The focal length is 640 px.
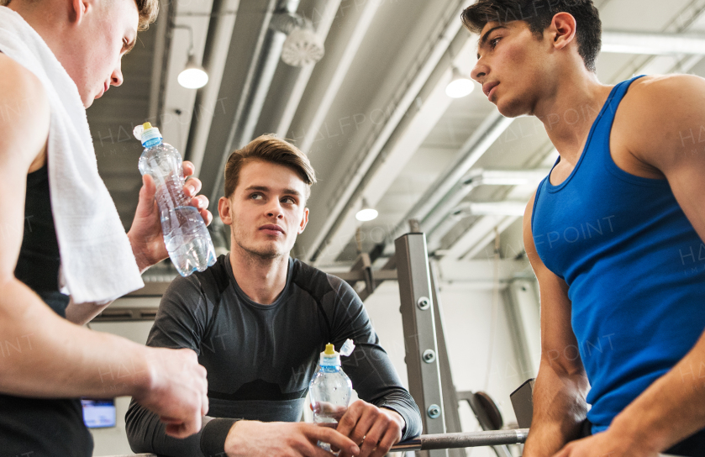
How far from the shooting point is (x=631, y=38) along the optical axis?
176 inches

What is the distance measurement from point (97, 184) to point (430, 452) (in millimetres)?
1966

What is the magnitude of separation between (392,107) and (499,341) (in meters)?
5.50

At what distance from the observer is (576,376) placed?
1.58m

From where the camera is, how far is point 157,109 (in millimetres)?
5294

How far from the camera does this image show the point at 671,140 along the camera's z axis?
1.17 metres

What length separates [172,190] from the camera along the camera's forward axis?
1397 mm

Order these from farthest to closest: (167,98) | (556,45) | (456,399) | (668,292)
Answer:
(167,98), (456,399), (556,45), (668,292)

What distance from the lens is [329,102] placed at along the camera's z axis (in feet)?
18.0

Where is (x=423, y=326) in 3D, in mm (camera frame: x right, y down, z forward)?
(273, 382, 2597)

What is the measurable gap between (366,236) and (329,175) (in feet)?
5.51

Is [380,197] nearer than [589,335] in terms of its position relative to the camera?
No

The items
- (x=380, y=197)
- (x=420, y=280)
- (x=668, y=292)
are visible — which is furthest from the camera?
(x=380, y=197)

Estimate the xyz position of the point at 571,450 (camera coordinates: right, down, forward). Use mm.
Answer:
(355, 363, 1119)

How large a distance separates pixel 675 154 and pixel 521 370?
9235 mm

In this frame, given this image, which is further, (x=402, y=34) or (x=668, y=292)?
(x=402, y=34)

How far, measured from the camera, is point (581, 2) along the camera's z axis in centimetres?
169

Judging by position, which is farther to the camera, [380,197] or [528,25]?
[380,197]

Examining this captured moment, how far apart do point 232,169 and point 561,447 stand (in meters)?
1.25

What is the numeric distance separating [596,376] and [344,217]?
6.16 metres

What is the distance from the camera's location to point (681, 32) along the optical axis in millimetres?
4763

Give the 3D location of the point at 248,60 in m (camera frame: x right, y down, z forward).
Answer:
(-0.83, -1.33, 4.98)

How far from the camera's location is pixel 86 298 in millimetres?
790
